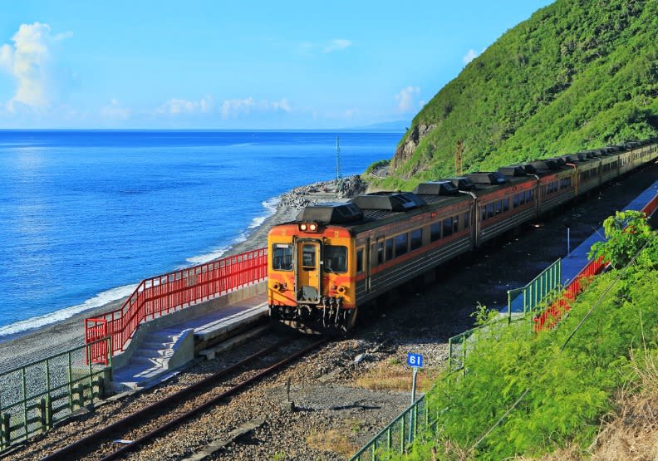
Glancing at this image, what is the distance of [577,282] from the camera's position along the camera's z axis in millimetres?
16953

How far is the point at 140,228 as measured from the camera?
2881 inches

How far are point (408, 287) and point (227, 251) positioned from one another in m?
34.5

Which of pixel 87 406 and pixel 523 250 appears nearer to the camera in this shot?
pixel 87 406

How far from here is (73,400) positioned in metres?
16.2

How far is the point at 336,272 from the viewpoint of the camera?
19.8 meters

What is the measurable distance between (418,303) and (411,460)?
1465 cm

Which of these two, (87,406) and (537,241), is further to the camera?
(537,241)

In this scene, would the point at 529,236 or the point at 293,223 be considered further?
the point at 529,236

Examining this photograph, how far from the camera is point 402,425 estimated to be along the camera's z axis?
1046 cm

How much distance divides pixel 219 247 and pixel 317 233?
4159 cm

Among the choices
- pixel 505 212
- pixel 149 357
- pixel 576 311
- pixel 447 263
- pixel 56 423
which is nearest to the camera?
pixel 576 311

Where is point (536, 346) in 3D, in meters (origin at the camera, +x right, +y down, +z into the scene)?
(2.84, 1.59, 11.31)

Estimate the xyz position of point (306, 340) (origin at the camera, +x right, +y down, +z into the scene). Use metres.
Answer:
(-0.55, 2.77, 20.67)

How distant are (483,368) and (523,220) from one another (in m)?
25.0

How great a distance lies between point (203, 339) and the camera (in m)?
19.3

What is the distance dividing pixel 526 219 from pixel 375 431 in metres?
22.6

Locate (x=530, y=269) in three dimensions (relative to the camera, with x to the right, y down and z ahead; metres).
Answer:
(6.76, 1.31, 27.72)

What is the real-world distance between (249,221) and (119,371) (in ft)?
198

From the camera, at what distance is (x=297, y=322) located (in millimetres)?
20812

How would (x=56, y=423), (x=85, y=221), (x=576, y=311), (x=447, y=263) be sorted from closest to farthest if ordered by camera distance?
(x=576, y=311)
(x=56, y=423)
(x=447, y=263)
(x=85, y=221)

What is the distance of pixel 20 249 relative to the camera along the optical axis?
6144 centimetres

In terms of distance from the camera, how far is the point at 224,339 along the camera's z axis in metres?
20.1
